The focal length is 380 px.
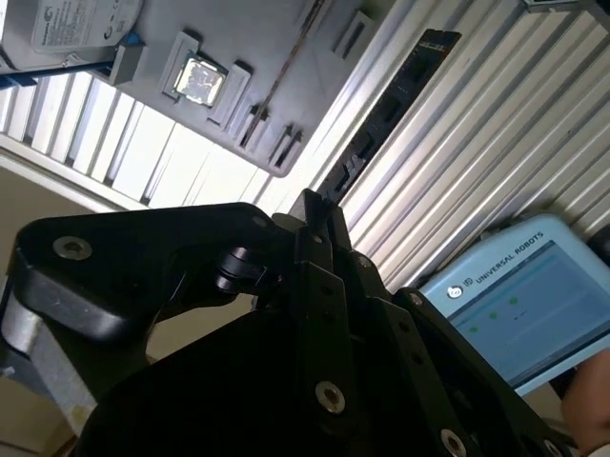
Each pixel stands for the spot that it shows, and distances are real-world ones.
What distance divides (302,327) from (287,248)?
1.61 inches

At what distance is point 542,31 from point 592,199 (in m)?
0.182

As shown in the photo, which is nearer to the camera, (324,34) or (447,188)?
(324,34)

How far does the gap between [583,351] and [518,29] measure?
37.2cm

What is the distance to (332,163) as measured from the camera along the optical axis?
37.0 centimetres

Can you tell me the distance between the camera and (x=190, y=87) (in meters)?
0.317

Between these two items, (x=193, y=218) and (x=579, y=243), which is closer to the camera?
(x=193, y=218)

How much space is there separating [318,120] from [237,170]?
9.5 centimetres

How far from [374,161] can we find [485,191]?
122 mm

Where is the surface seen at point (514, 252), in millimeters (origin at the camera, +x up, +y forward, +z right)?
(-25, 379, 213)

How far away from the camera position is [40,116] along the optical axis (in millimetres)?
348

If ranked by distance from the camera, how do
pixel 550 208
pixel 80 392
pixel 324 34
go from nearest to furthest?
pixel 80 392 < pixel 324 34 < pixel 550 208

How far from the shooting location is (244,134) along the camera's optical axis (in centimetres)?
32.4

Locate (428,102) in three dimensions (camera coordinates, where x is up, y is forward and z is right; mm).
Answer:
(114, 340, 113)

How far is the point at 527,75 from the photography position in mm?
328

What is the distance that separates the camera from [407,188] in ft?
1.250

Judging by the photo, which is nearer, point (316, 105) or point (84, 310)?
point (84, 310)

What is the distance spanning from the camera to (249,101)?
33.1cm

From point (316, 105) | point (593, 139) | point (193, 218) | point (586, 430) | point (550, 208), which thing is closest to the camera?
point (193, 218)

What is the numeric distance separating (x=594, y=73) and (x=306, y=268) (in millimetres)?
373

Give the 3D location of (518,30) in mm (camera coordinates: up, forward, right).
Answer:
(165, 311, 178)

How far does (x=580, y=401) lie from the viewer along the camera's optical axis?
0.749 meters

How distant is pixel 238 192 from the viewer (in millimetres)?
385
